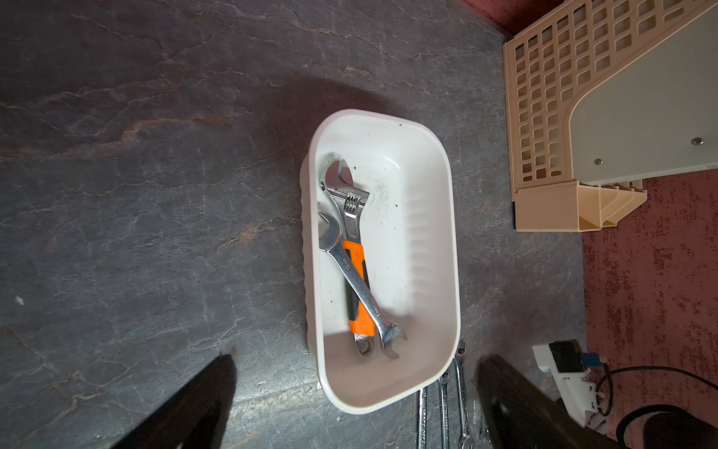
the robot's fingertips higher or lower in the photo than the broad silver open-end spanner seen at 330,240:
lower
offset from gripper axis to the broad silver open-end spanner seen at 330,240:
0.025 m to the left, 0.041 m down
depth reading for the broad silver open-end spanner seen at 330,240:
0.254 m
